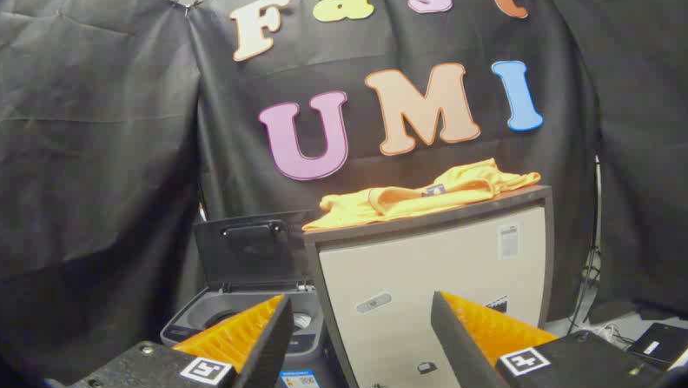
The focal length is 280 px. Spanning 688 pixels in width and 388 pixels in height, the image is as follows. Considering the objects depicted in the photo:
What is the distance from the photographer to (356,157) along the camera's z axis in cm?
89.3

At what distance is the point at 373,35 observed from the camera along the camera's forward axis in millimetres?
845

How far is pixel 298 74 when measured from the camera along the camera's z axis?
0.884m

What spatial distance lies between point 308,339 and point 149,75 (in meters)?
0.981

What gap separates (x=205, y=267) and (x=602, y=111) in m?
1.618

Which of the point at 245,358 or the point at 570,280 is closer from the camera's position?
the point at 245,358

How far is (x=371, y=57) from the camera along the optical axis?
851 millimetres

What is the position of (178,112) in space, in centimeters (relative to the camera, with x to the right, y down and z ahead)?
(-56.1, -30.2, 80.4)

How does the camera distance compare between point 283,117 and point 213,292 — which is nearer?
point 213,292

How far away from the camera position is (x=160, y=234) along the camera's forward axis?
0.704 meters

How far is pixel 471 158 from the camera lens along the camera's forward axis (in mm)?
879

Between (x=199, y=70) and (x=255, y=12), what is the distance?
1.135 feet

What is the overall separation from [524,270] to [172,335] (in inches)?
28.62

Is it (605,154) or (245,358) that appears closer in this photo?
(245,358)

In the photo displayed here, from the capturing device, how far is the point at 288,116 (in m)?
0.905

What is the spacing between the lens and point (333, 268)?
1.321 ft

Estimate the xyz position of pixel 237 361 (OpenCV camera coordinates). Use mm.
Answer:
(-39, 69, 80)

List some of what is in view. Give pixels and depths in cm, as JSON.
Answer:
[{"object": "taller pale cabinet", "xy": [404, 330], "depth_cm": 41.3}, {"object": "white label", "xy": [508, 240], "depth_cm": 37.7}]
